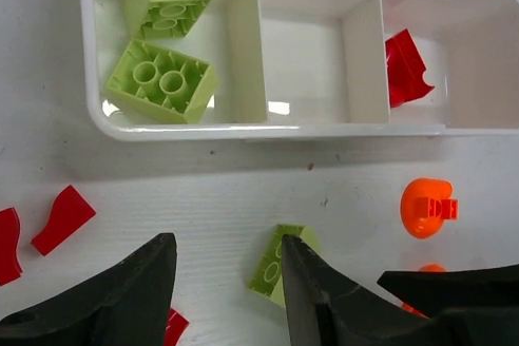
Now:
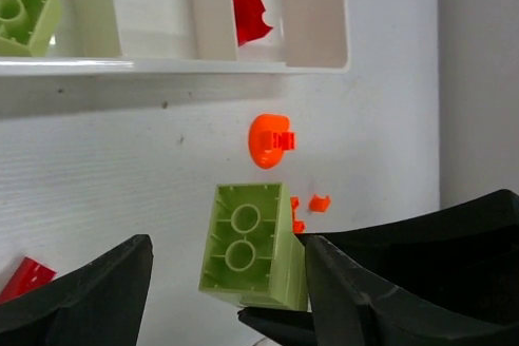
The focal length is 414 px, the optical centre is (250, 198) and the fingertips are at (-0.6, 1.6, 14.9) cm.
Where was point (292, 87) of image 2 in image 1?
[457, 149]
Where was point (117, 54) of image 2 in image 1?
[264, 120]
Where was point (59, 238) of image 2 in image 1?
[196, 290]
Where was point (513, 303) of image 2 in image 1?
out of view
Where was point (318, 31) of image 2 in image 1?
[489, 88]
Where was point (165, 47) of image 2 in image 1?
[312, 112]
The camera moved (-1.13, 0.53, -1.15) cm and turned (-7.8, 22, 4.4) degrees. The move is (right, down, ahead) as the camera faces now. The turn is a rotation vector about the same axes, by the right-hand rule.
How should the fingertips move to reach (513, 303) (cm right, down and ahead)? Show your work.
Match in image 1: out of view, so can't triangulate
Depth by eye ≈ 16.7 cm
Right of the camera ≈ 10.8 cm
Down from the camera ≈ 4.3 cm
From the fingertips = (right, down, depth) - fingertips = (10.8, 4.3, 16.7) - (-0.6, 1.6, 14.9) = (11.4, 2.7, 1.8) cm
Would the fingertips close on that exact spot? no
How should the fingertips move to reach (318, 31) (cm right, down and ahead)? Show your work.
Match in image 1: (489, 88)
Lens distortion: small, but the point shifts too little to triangulate reliably
Depth by eye ≈ 34.8 cm
Right of the camera = (x - centre x) · depth / focal length = (318 - 250) · 34.8 / 414 = 5.7 cm
Down from the camera = (y - centre y) · depth / focal length = (31 - 198) · 34.8 / 414 = -14.0 cm
From the fingertips = (right, down, depth) - fingertips = (5.7, -14.0, 34.8) - (-0.6, 1.6, 14.9) = (6.3, -15.6, 19.9) cm
Would the fingertips close on that exact spot? no
